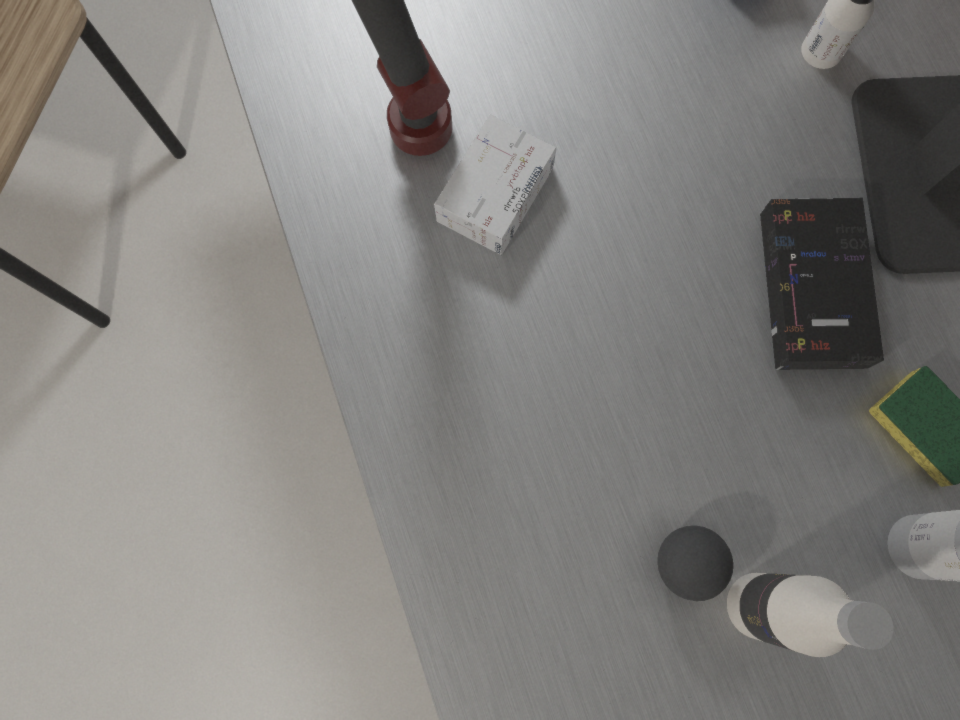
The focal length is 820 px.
Input: How much distance separates the camera from the sponge at (924, 423)?
Options: 21 inches | 31 inches | 45 inches
Output: 31 inches
Input: Work out how far the bottle at (805, 614) is from the camera's viewpoint.
Options: 51 inches | 24 inches
Output: 24 inches
Input: How far off is the ball at (695, 563) from whoever took this picture?
Options: 7 inches | 28 inches | 58 inches | 14 inches
Output: 28 inches
Input: Depth of the box at (820, 284) from the viewer?
Options: 10 inches | 18 inches | 32 inches
Output: 32 inches
Input: Give the depth of the surface at (617, 556) relative to the camera.
Options: 31 inches | 10 inches | 17 inches | 5 inches
Output: 31 inches
